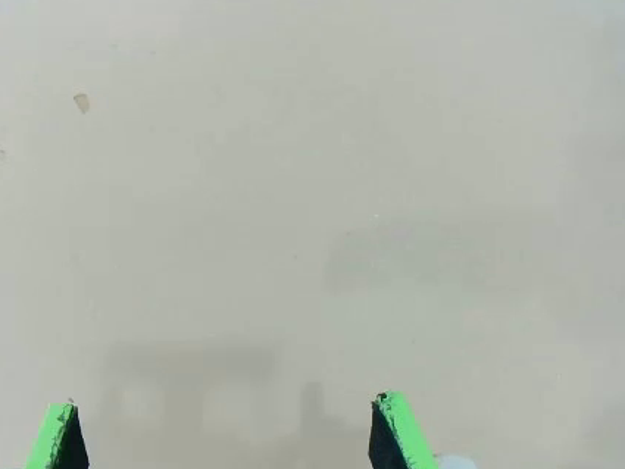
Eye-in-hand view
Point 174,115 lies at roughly 10.4 inches from the camera.
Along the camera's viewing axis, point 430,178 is 10.3 inches out.
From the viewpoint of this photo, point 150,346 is 9.6 inches away.
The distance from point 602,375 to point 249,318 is 7.5 inches.
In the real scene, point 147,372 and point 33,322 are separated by 2.6 inches, point to point.
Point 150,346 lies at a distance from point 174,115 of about 4.6 inches.
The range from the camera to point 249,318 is 9.7 inches.
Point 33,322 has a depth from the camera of 9.5 inches.
